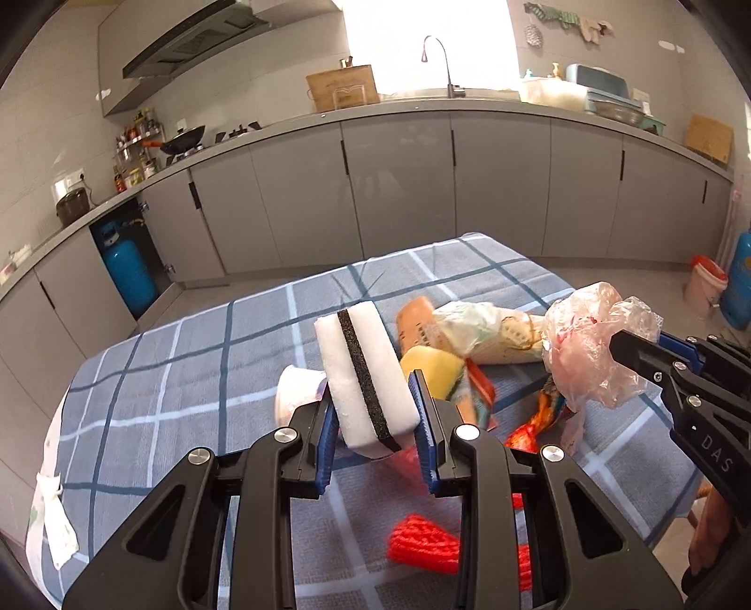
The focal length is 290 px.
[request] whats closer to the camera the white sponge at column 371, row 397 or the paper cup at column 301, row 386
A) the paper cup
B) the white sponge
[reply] B
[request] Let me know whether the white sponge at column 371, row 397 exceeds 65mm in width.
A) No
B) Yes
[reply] A
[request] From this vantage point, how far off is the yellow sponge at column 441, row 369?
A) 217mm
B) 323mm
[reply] A
